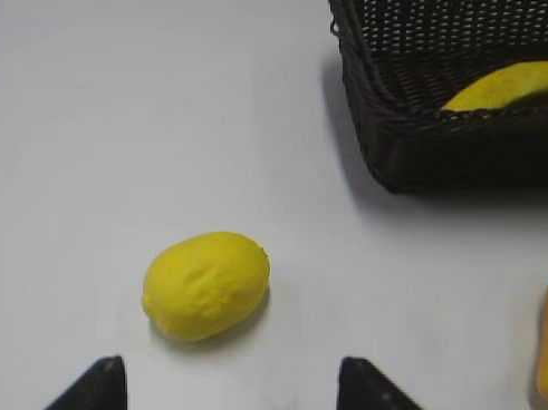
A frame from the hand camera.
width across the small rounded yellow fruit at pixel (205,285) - 8.4 cm.
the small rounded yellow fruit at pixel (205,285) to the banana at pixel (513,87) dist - 27.8 cm.
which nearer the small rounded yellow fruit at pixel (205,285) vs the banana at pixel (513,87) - The small rounded yellow fruit.
